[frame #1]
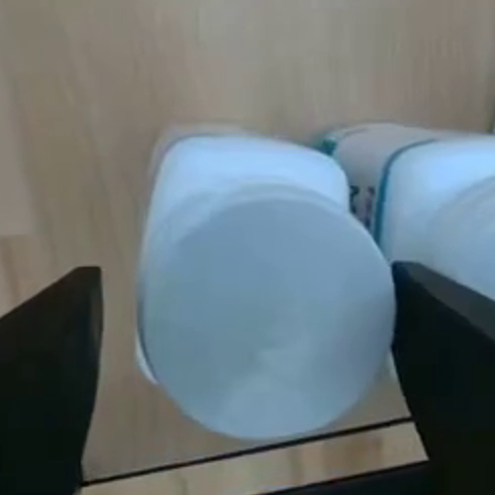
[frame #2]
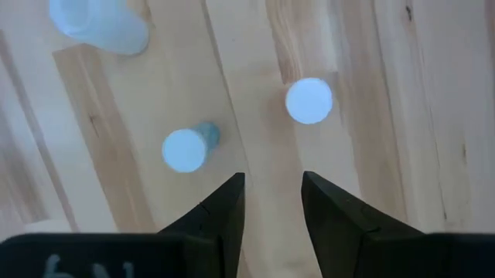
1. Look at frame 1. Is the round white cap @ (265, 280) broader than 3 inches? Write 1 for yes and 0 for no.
0
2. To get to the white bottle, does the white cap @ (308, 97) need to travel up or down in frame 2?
up
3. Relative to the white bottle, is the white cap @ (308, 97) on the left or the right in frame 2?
right
